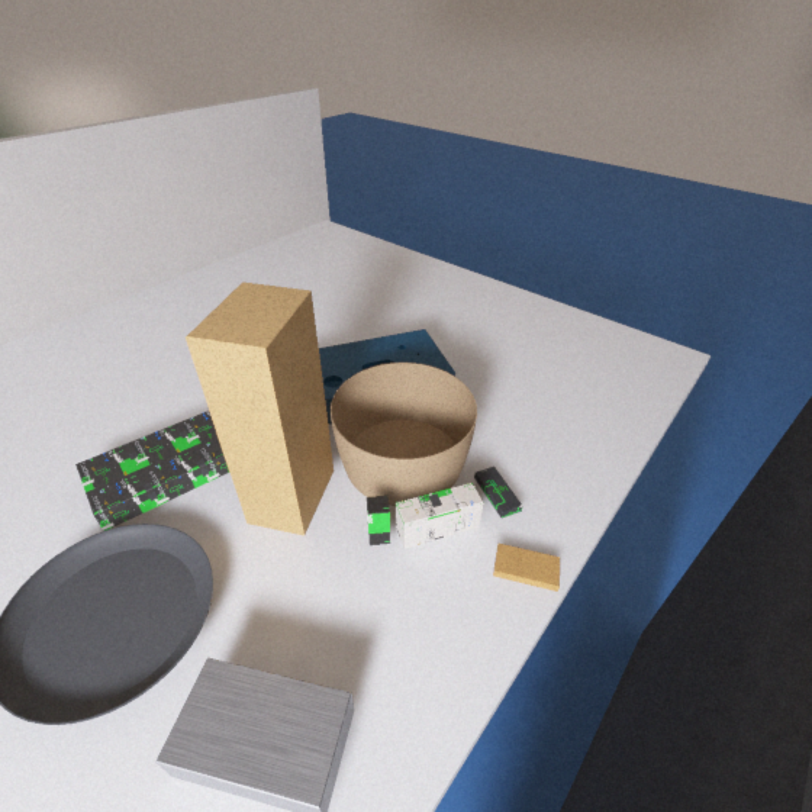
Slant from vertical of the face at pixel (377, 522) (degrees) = 0 degrees
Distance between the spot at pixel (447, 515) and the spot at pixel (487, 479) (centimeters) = 9.6 cm
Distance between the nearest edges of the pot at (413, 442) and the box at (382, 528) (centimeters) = 2.0 cm
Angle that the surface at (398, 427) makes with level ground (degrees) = 2 degrees
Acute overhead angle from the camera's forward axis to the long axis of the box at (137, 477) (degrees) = 52 degrees
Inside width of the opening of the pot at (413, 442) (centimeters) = 16.5 cm
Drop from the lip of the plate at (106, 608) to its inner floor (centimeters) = 1.7 cm
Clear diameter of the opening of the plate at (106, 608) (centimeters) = 18.3 cm
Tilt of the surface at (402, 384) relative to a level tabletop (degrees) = 85 degrees
